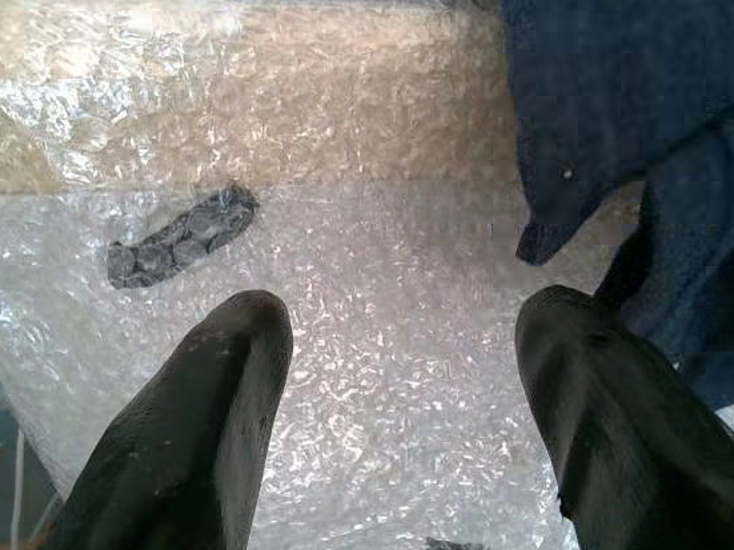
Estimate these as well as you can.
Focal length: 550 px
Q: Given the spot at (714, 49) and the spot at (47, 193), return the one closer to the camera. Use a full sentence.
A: Of the spot at (714, 49) and the spot at (47, 193), nearest the camera position is the spot at (714, 49).
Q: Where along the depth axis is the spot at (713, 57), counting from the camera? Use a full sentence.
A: The spot at (713, 57) sits 115 millimetres from the camera.
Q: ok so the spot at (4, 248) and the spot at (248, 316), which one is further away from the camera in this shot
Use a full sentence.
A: Of the spot at (4, 248) and the spot at (248, 316), the one sitting further away is the spot at (4, 248).
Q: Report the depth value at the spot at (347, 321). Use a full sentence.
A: The camera sees the spot at (347, 321) at a depth of 197 millimetres.
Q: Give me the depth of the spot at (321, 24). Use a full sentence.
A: The spot at (321, 24) sits 151 millimetres from the camera.
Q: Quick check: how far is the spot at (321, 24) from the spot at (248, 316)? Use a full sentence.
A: In the real scene, the spot at (321, 24) and the spot at (248, 316) are separated by 100 millimetres, point to point.
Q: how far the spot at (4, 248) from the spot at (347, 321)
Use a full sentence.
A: From the spot at (4, 248) to the spot at (347, 321) it is 110 millimetres.
